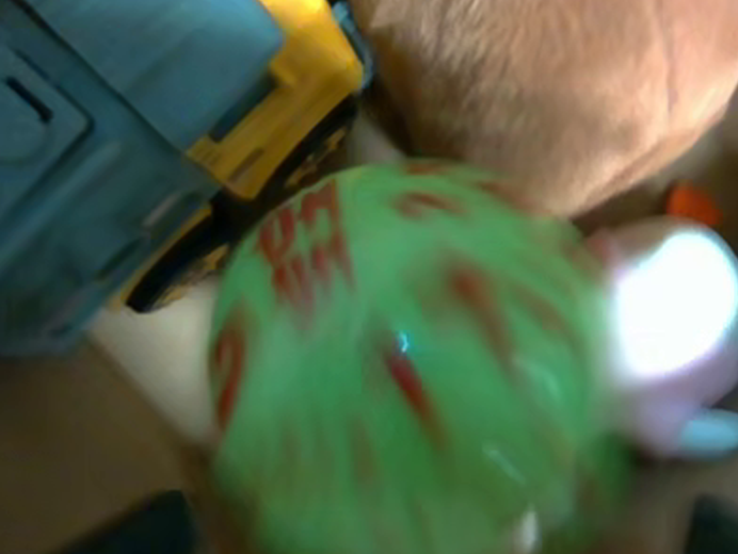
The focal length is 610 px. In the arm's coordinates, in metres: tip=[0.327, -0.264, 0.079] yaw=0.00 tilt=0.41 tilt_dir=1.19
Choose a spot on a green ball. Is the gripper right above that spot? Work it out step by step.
Green ball: at (418, 466)
Going straight down, the gripper lands at: (419, 522)
Offset right in the image ≈ 0.000 m
Offset up in the image ≈ 0.009 m
Image right, in the arm's axes = (cos(yaw), sin(yaw)) = (cos(0.00), sin(0.00)) = (1.000, 0.000)
Image up, in the arm's axes = (-sin(yaw), cos(yaw)) = (0.000, 1.000)
Move = offset right × image right + offset up × image up = 0.000 × (1.000, 0.000) + 0.009 × (0.000, 1.000) = (0.000, 0.009) m
Goal = tip + move = (0.327, -0.264) + (0.000, 0.009) = (0.327, -0.255) m
Length of the move = √(0.000² + 0.009²) = 0.009 m
Lined up (within 0.02 m)? 0.009 < 0.02, so yes
